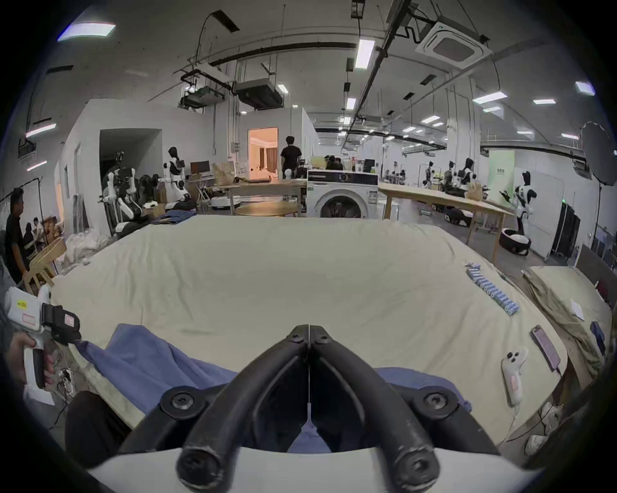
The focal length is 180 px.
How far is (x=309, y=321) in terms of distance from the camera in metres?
0.35

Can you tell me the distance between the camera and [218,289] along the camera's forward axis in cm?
42.8

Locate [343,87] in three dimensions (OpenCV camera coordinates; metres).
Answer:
(1.545, -7.046, 5.926)

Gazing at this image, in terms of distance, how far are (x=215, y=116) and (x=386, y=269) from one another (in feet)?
22.42

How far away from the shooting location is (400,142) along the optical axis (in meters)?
6.15

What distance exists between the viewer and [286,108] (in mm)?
5021

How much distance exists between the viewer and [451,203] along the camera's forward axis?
4.189 feet

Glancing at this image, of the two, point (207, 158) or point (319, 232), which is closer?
point (319, 232)

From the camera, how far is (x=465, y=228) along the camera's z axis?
2.98 metres

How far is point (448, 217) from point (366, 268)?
4122mm

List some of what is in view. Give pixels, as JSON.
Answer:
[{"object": "phone", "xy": [546, 347]}, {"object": "shirt", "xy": [144, 359]}, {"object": "white controller", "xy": [514, 371]}]

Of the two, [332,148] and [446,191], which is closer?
[446,191]

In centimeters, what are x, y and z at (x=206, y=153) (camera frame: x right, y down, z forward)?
(-335.4, -306.4, 486.5)

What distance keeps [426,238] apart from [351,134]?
7.42m

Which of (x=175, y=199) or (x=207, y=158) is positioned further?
(x=207, y=158)

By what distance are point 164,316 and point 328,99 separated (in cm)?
901.6

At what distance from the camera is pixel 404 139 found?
600.1 cm

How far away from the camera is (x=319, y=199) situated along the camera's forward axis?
4.778 feet
